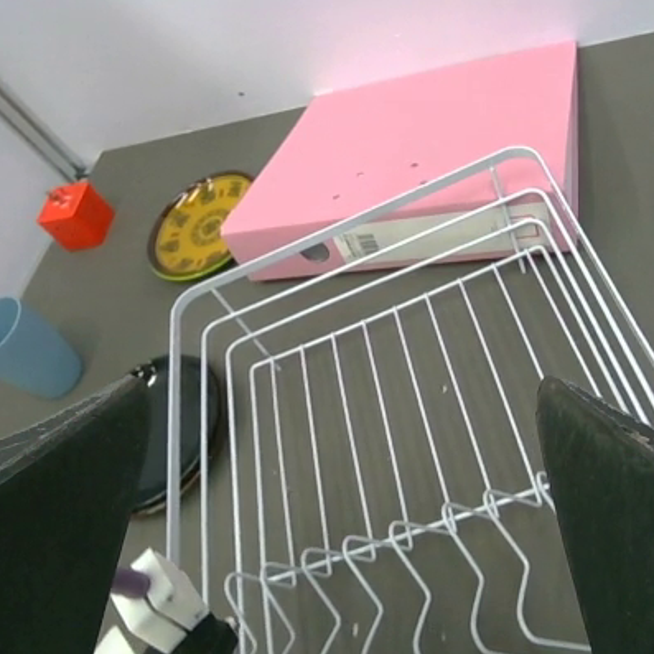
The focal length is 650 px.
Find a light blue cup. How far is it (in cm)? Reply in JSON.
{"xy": [9, 343], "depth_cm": 61.0}
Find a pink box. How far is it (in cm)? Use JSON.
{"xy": [368, 142], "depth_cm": 64.9}
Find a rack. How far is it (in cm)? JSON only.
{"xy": [376, 527], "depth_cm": 46.7}
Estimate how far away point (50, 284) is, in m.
0.819
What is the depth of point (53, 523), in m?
0.100
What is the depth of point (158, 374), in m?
0.625
